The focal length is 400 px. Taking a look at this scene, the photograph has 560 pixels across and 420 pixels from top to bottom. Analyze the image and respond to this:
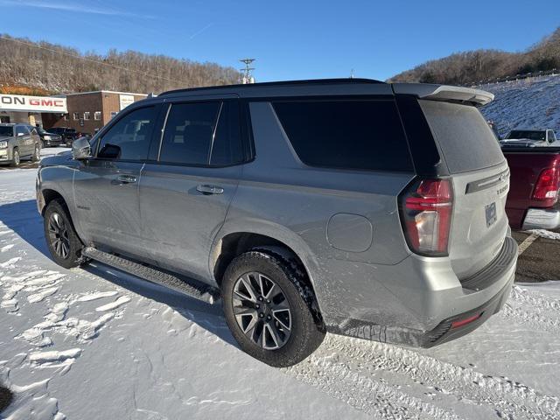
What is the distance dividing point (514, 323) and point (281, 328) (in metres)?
2.08

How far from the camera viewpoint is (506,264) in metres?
2.69

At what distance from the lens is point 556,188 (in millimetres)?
4270

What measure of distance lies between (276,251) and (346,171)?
2.46ft

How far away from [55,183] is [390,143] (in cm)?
389

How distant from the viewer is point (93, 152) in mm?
4098

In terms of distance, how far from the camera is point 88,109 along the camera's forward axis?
49.8 meters

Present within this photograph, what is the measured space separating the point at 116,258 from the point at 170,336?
1190 mm

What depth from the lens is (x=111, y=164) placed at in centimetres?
383

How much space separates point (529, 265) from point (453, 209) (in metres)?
3.44

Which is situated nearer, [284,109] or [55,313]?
[284,109]

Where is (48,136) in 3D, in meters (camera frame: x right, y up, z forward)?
(-18.57, 5.86, 31.72)

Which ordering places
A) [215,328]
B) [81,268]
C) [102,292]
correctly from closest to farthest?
1. [215,328]
2. [102,292]
3. [81,268]

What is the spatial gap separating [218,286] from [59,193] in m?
2.71

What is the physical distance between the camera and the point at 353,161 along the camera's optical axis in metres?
2.36

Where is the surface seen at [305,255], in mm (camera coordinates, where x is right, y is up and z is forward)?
(164, -285, 2504)

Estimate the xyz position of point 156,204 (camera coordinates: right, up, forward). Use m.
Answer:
(-1.05, 0.05, 3.35)

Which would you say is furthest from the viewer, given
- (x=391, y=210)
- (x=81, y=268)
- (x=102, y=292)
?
(x=81, y=268)

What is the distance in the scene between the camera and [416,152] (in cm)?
218

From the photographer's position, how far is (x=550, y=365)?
2.78m

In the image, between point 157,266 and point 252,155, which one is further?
point 157,266

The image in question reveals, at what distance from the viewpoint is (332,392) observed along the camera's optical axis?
2.52 metres

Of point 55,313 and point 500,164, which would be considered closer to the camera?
point 500,164
